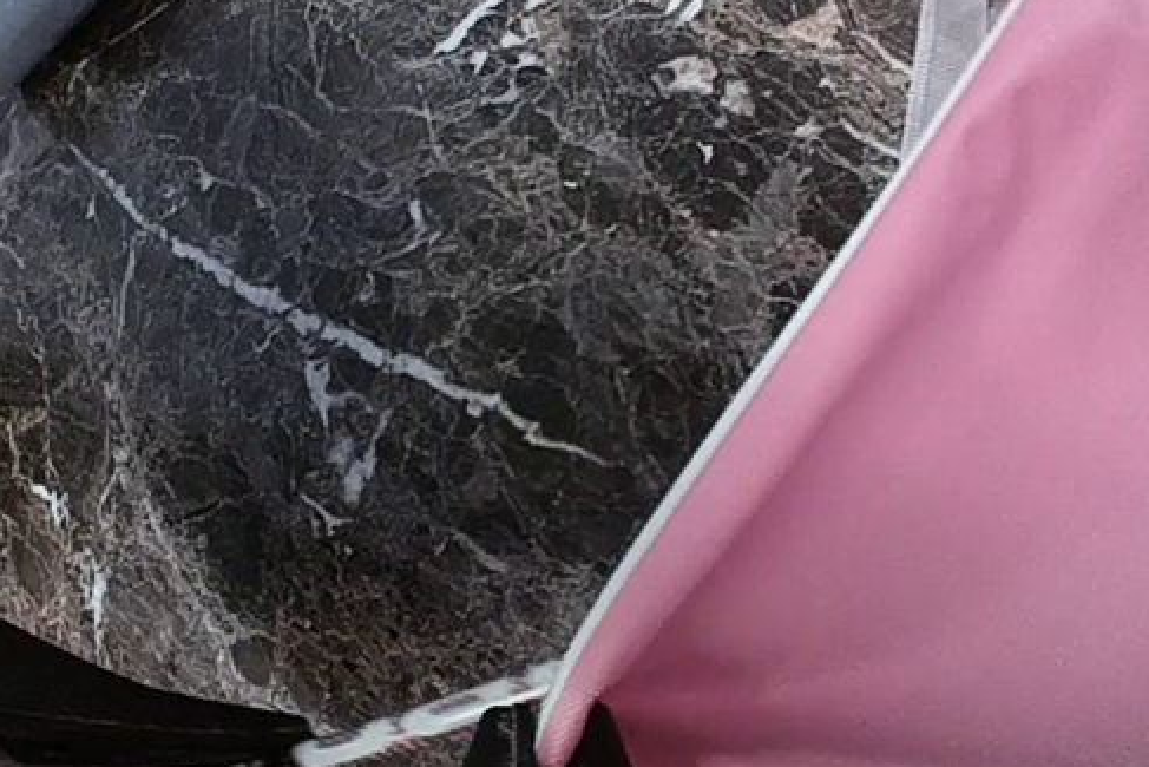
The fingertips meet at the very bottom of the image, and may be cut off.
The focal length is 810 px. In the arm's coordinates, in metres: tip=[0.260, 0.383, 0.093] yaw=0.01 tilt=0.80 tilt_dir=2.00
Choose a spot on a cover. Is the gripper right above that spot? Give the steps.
Cover: pixel (1036, 423)
Where the gripper would land: (689, 655)
Gap right in the picture: about 0.074 m
Gap up in the picture: about 0.043 m
Picture right, in the arm's axes = (cos(yaw), sin(yaw)) = (cos(0.01), sin(0.01)) = (1.000, 0.010)
Picture up, in the arm's axes = (-sin(yaw), cos(yaw)) = (-0.010, 1.000)
Move = gap right * picture right + gap up * picture up = 0.074 * (1.000, 0.010) + 0.043 * (-0.010, 1.000) = (0.074, 0.044) m
New position = tip + move = (0.260, 0.383) + (0.074, 0.044) = (0.334, 0.427) m
Length of the move = sqrt(0.074^2 + 0.044^2) = 0.086 m
Lined up (within 0.02 m)? 0.086 >= 0.02, so no
